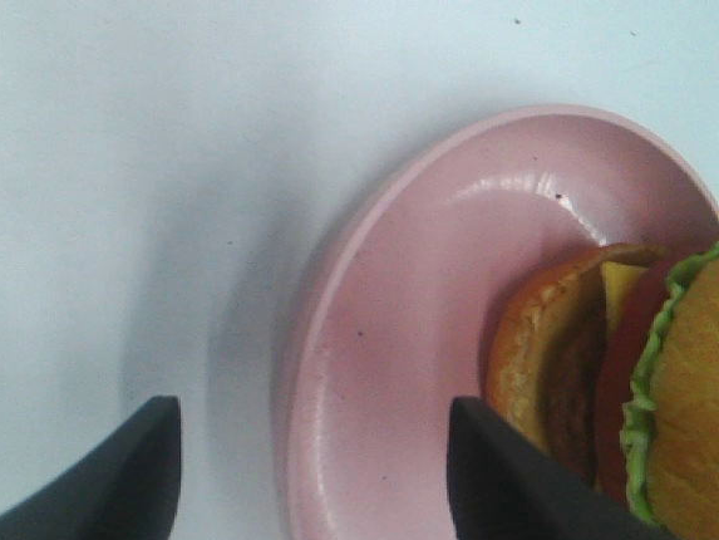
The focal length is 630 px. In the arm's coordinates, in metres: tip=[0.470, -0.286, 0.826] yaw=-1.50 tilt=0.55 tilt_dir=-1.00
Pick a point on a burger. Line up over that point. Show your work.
Burger: pixel (650, 378)
Spot straight below the gripper: (205, 367)
Gap right in the image ≈ 0.102 m
Gap up in the image ≈ 0.000 m
Image right, in the arm's axes = (cos(yaw), sin(yaw)) = (cos(-1.50), sin(-1.50)) = (0.071, -0.997)
Image up, in the arm's axes = (-sin(yaw), cos(yaw)) = (0.997, 0.071)
Move = gap right × image right + gap up × image up = 0.102 × (0.071, -0.997) + 0.000 × (0.997, 0.071) = (0.007, -0.102) m
New position = tip + move = (0.470, -0.286) + (0.007, -0.102) = (0.477, -0.388) m
Length of the move = √(0.007² + (-0.102)²) = 0.102 m
Lined up before moving (within 0.02 m)? 0.102 ≥ 0.02, so no
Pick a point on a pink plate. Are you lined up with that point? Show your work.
Pink plate: pixel (355, 378)
Spot straight below the gripper: (205, 367)
Gap right in the image ≈ 0.046 m
Gap up in the image ≈ -0.007 m
Image right, in the arm's axes = (cos(yaw), sin(yaw)) = (cos(-1.50), sin(-1.50)) = (0.071, -0.997)
Image up, in the arm's axes = (-sin(yaw), cos(yaw)) = (0.997, 0.071)
Move = gap right × image right + gap up × image up = 0.046 × (0.071, -0.997) + (-0.007) × (0.997, 0.071) = (-0.004, -0.046) m
New position = tip + move = (0.470, -0.286) + (-0.004, -0.046) = (0.466, -0.332) m
Length of the move = √((-0.004)² + (-0.046)²) = 0.046 m
Lined up (within 0.02 m)? 0.046 ≥ 0.02, so no
